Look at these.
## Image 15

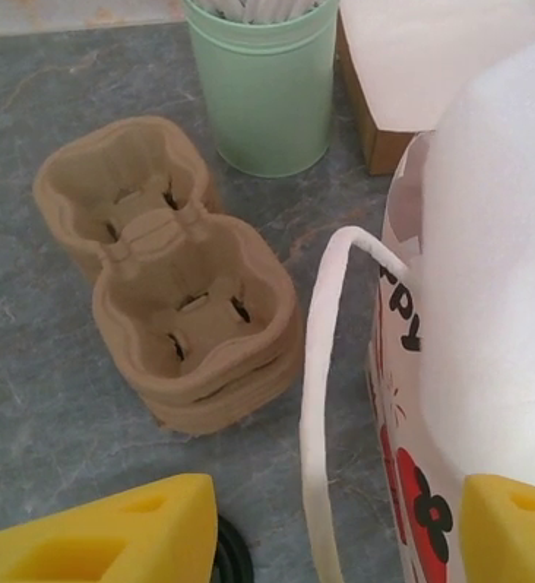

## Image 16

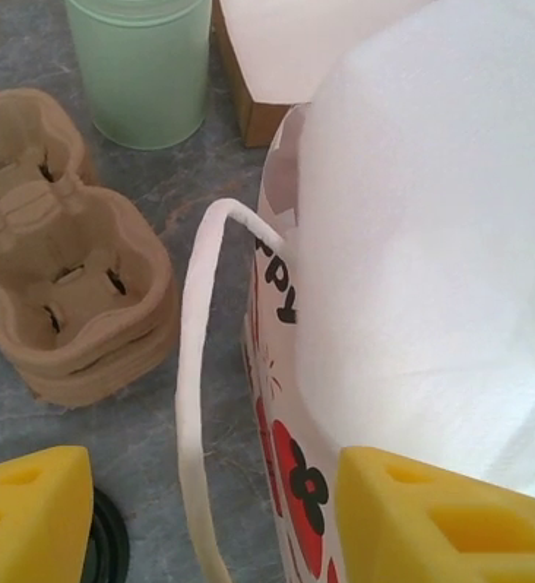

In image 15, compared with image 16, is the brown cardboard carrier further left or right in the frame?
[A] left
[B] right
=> B
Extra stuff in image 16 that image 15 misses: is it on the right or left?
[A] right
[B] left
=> A
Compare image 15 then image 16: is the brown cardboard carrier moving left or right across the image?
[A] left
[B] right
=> A
